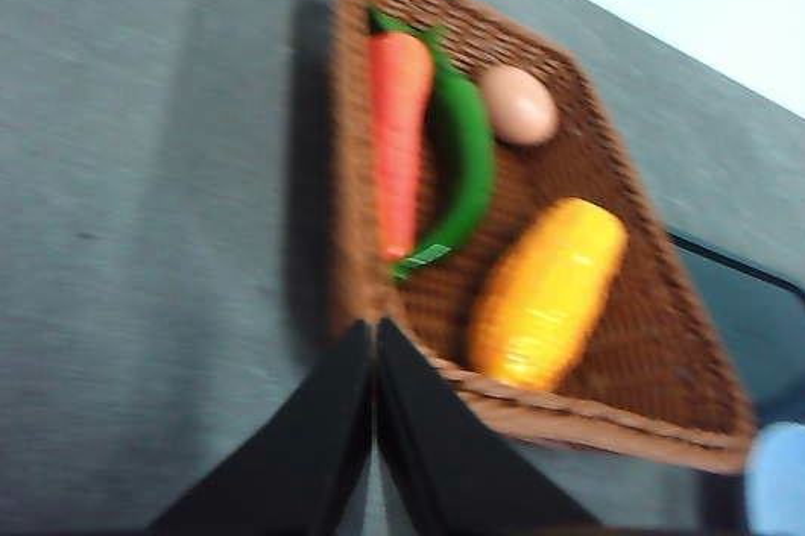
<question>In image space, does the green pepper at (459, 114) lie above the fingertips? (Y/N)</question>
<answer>Y.</answer>
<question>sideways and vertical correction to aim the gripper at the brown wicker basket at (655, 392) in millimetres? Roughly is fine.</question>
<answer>128 mm to the right, 135 mm down.</answer>
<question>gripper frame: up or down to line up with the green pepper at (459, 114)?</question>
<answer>Down.</answer>
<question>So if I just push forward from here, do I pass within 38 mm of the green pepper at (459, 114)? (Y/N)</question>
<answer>N.</answer>
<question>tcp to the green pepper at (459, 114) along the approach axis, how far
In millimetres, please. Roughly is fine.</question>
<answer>270 mm.</answer>
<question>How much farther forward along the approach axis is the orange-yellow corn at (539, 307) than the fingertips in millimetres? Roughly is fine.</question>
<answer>146 mm.</answer>
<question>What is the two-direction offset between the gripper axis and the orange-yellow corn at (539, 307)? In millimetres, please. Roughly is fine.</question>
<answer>68 mm to the right, 84 mm down.</answer>
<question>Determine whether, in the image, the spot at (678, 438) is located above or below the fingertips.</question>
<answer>Below.</answer>
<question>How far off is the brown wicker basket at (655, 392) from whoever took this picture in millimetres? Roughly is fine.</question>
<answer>318 mm.</answer>
